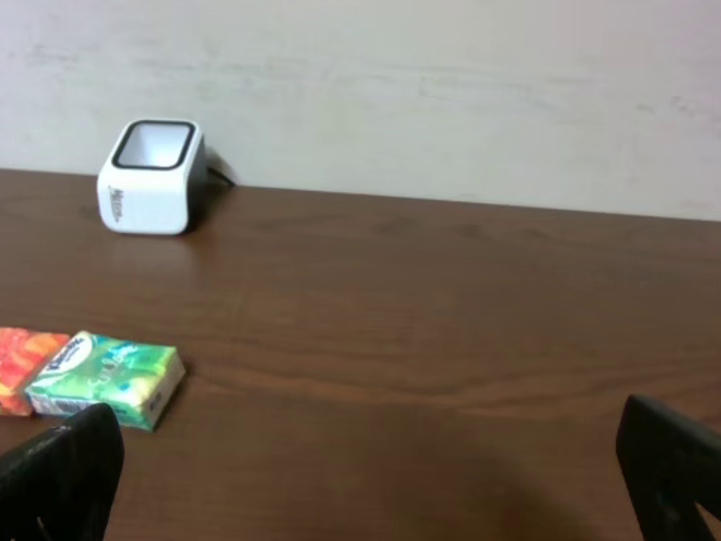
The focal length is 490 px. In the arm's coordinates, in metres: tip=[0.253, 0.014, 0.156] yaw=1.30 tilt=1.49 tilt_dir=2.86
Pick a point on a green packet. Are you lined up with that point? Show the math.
Green packet: at (119, 373)
Going straight down, the gripper lands: below the picture
Gap right in the picture ≈ -0.138 m
Gap up in the picture ≈ 0.154 m
Picture right, in the arm's axes = (cos(yaw), sin(yaw)) = (cos(1.30), sin(1.30)) = (0.267, 0.964)
Picture up, in the arm's axes = (-sin(yaw), cos(yaw)) = (-0.964, 0.267)
Move = gap right · picture right + gap up · picture up = -0.138 · (0.267, 0.964) + 0.154 · (-0.964, 0.267) = (-0.185, -0.092) m
Target = tip + move = (0.253, 0.014) + (-0.185, -0.092) = (0.068, -0.078) m
Length of the move = √((-0.185)² + (-0.092)²) = 0.207 m
Lined up (within 0.02 m)? 0.207 ≥ 0.02, so no
